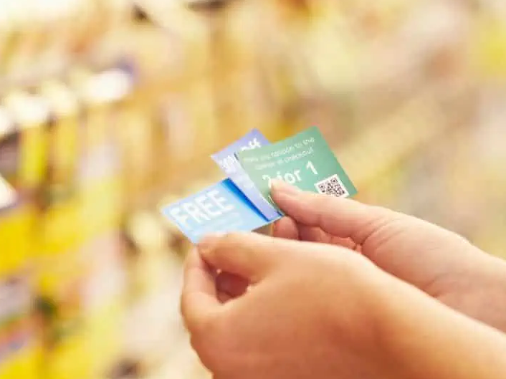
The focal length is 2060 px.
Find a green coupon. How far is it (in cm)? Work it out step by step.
Pixel: (298, 165)
Opposite edges: (239, 156), (353, 183)
Span in pixels = sqrt((353 - 239)^2 + (183 - 156)^2) = 117 px
Real span ≈ 8.4 cm
Depth = focal length * real span / span in pixels = 2060 * 8.4 / 117 = 147.9 cm
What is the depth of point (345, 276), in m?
1.210
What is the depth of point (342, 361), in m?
1.230
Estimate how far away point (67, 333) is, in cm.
236.2
